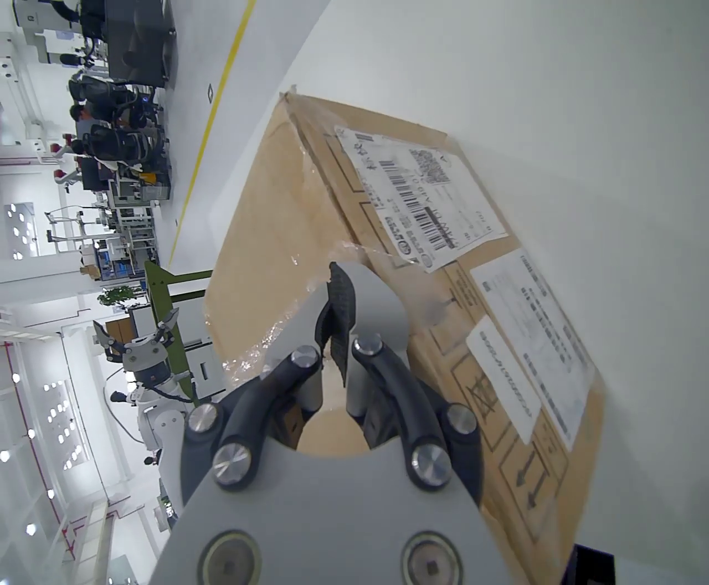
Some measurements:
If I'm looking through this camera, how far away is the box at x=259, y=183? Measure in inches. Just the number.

5.9

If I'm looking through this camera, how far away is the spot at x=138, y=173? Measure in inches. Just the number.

135.3

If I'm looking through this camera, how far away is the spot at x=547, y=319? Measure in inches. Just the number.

6.4

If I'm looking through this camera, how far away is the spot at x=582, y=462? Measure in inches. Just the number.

4.8

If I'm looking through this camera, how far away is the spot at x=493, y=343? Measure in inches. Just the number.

4.8

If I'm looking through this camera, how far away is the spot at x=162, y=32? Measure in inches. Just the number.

98.1

